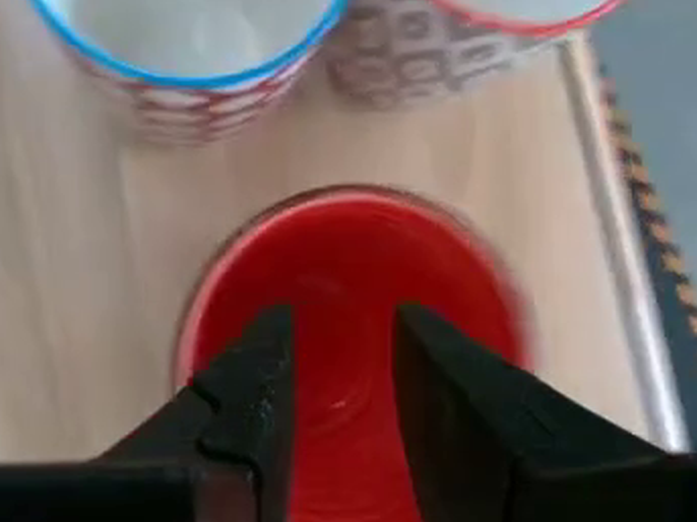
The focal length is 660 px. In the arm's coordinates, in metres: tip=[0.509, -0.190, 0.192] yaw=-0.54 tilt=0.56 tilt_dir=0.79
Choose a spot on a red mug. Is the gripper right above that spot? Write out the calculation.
Red mug: at (352, 248)
Spot straight below the gripper: (247, 339)
Gap right in the picture: about 0.015 m
Gap up in the picture: about 0.022 m
Picture right, in the arm's axes = (cos(yaw), sin(yaw)) = (cos(-0.54), sin(-0.54)) = (0.858, -0.514)
Picture up, in the arm's axes = (-sin(yaw), cos(yaw)) = (0.514, 0.858)
Move = gap right * picture right + gap up * picture up = 0.015 * (0.858, -0.514) + 0.022 * (0.514, 0.858) = (0.024, 0.011) m
Target = tip + move = (0.509, -0.190) + (0.024, 0.011) = (0.533, -0.179) m
Length of the move = sqrt(0.024^2 + 0.011^2) = 0.026 m
Lined up (within 0.02 m)? 0.026 >= 0.02, so no
